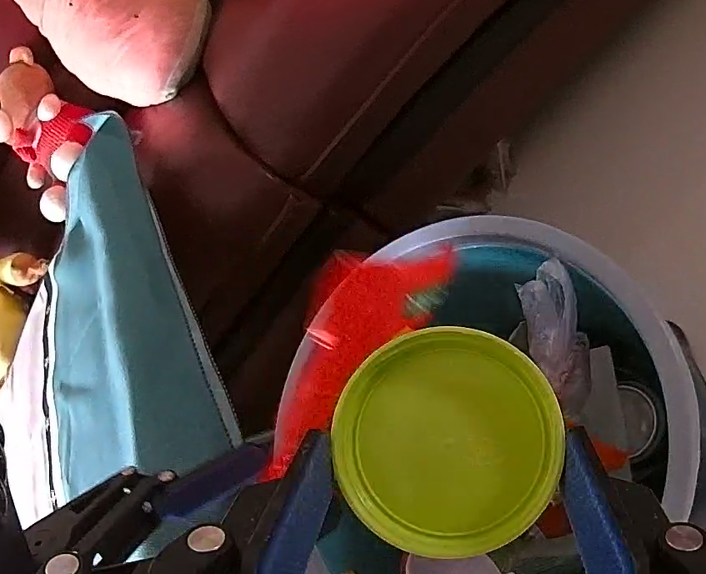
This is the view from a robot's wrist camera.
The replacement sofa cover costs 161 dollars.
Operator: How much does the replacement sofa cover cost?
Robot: The replacement sofa cover costs 161 dollars.
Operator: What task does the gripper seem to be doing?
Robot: Throwing an item into the trash
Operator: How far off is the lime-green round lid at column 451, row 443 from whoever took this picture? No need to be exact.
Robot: 121 mm
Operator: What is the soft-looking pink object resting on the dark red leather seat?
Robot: It looks like a pink cushion or stuffed toy.
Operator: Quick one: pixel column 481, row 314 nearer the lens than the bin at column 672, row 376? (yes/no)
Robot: no
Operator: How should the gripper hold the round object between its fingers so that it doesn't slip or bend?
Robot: Firmly but gently, by its rim
